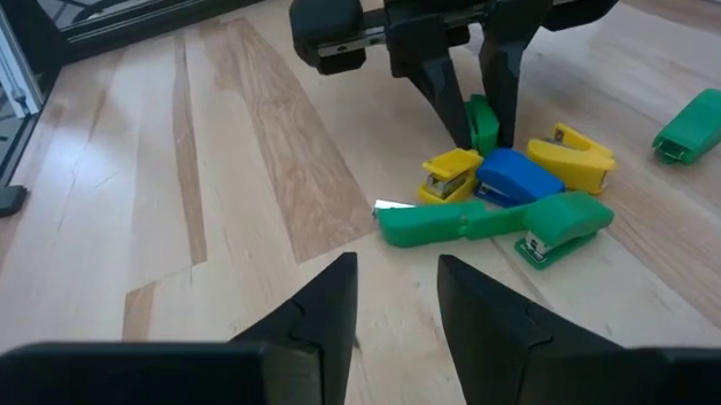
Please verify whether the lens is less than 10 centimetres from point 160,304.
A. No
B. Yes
A
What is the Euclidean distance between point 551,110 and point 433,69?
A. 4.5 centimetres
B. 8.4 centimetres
B
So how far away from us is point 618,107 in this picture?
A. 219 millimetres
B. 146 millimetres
A
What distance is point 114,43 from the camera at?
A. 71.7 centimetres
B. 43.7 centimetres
B
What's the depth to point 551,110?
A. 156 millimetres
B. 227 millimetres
B
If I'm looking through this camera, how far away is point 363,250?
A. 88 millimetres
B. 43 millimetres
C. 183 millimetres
C
